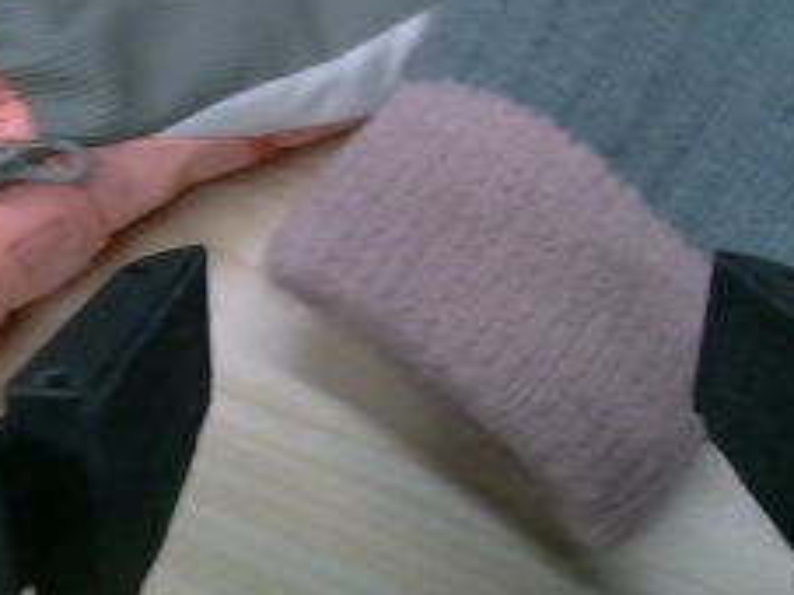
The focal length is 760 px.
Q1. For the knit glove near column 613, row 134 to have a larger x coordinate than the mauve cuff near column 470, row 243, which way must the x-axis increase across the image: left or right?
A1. right

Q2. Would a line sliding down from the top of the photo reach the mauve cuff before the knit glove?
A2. no

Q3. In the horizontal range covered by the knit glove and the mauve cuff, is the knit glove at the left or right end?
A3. right

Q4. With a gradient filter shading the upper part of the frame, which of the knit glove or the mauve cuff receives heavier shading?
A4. the knit glove

